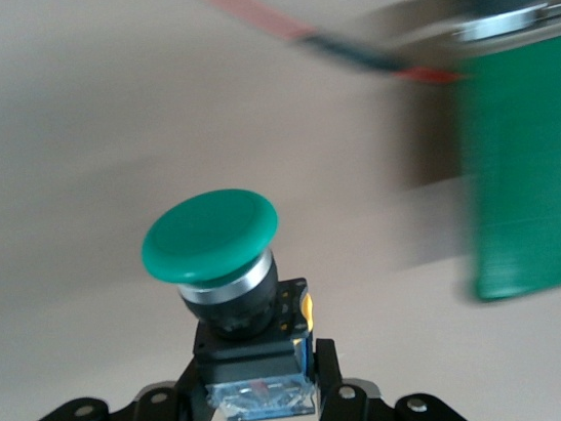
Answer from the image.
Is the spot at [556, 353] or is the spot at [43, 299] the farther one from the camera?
The spot at [556, 353].
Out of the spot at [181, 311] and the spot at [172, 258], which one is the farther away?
The spot at [181, 311].
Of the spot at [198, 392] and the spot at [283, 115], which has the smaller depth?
The spot at [198, 392].
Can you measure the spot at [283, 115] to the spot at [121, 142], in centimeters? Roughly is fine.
Approx. 10 centimetres.
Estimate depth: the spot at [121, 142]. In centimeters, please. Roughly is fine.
Approx. 24 centimetres.
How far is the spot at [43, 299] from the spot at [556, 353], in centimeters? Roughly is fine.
Approx. 46 centimetres.
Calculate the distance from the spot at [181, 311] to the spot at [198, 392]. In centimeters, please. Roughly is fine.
Approx. 19 centimetres.
